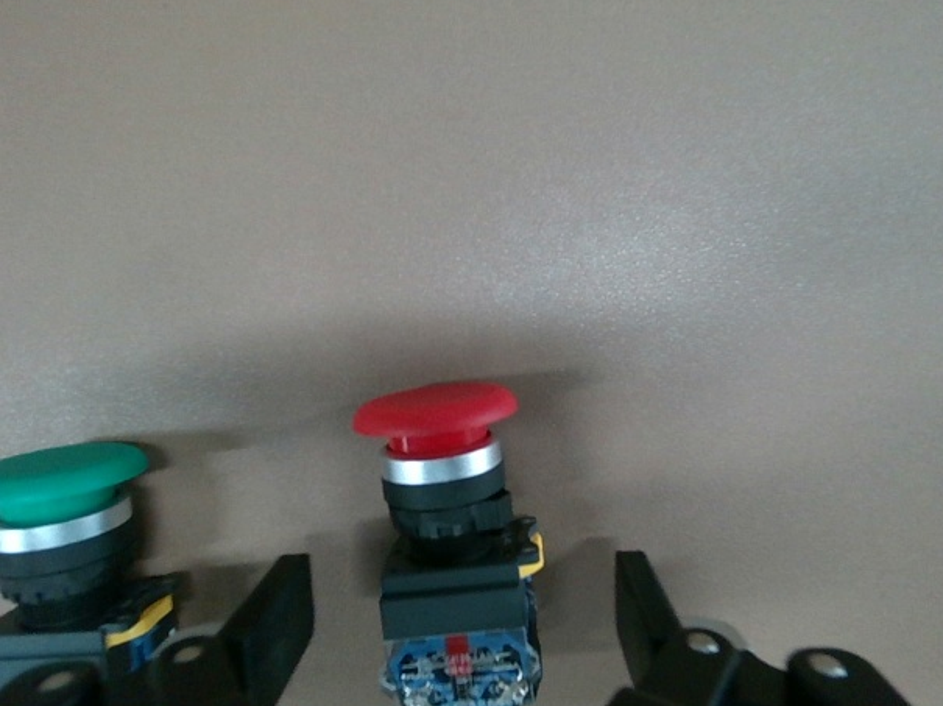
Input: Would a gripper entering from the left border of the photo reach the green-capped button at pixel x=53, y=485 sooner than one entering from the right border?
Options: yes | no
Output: yes
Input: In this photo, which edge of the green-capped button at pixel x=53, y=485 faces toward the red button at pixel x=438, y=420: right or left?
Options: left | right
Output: right
